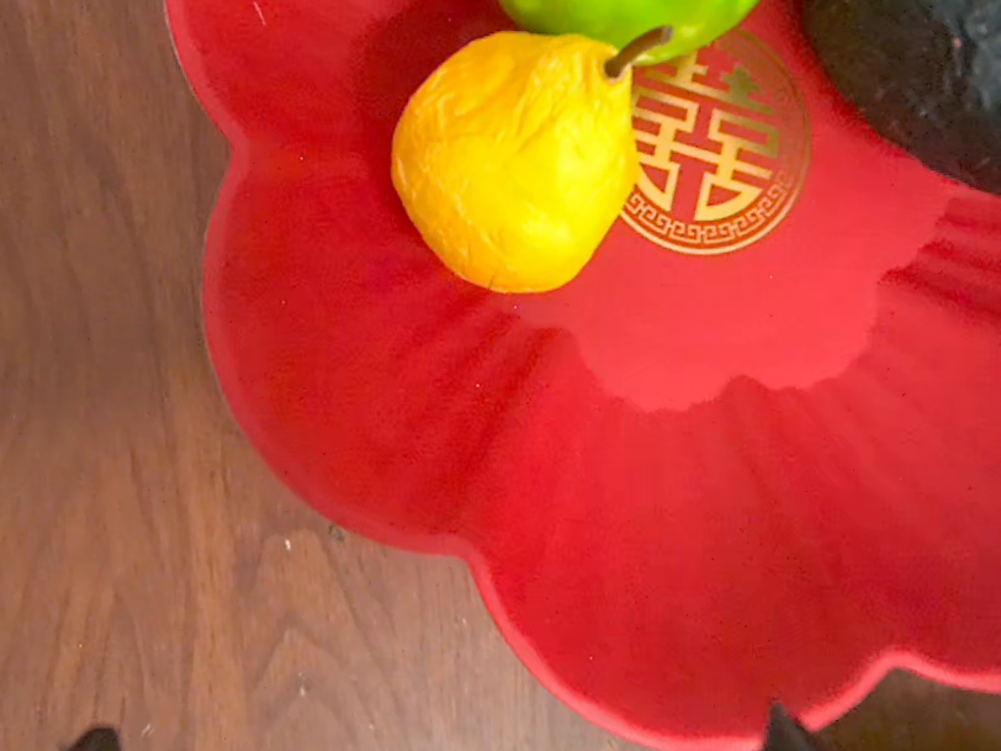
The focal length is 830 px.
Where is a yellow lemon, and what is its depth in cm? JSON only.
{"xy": [510, 143], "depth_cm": 16.6}
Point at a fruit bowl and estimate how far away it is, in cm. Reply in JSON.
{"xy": [840, 447], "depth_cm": 20.4}
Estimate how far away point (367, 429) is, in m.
0.172
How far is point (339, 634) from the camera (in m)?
0.202
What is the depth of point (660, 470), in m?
0.201
